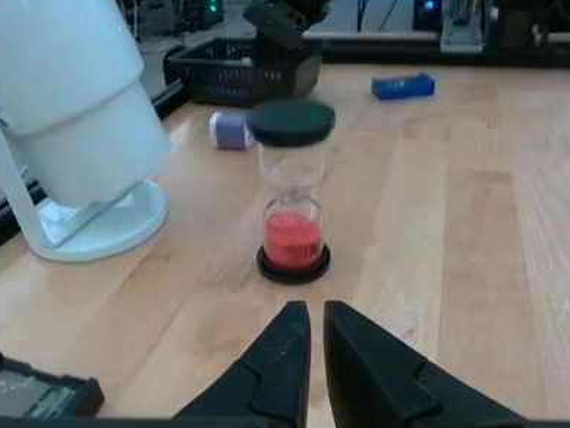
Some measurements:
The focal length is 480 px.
Checking: how far is point column 185, row 282 from my camera right now?
28.8cm
Checking: how far is the upright red sand timer at pixel column 293, row 185 from my camera right now?
25.9cm
Checking: how far is point column 115, row 47 from my camera right now?
27.3cm
Checking: how far is point column 170, row 251 from my camera right now?
31.5cm
Checking: how far is point column 343, row 46 from my camera right now?
66.6cm
Checking: how far is point column 286, row 179 from my camera right now?
25.5cm
Determine whether point column 402, row 147 is positioned at a distance of less than 57cm from the camera. (yes/no)
yes
